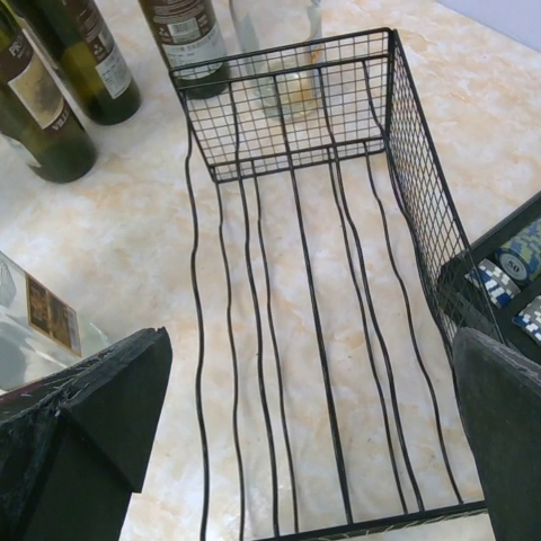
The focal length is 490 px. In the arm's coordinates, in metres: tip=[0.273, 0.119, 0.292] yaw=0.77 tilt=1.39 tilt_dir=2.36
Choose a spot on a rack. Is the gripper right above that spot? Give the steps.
Rack: at (335, 461)
Going straight down, the gripper lands at: (335, 472)
Gap right in the picture ≈ 0.000 m
Gap up in the picture ≈ 0.008 m
Picture right, in the arm's axes = (cos(yaw), sin(yaw)) = (cos(0.77), sin(0.77)) = (0.718, 0.696)
Picture up, in the arm's axes = (-sin(yaw), cos(yaw)) = (-0.696, 0.718)
Move = gap right × picture right + gap up × picture up = 0.000 × (0.718, 0.696) + 0.008 × (-0.696, 0.718) = (-0.006, 0.006) m
New position = tip + move = (0.273, 0.119) + (-0.006, 0.006) = (0.267, 0.125) m
Distance to move = √((-0.006)² + 0.006²) = 0.008 m
Lined up (within 0.02 m)? 0.008 < 0.02, so yes
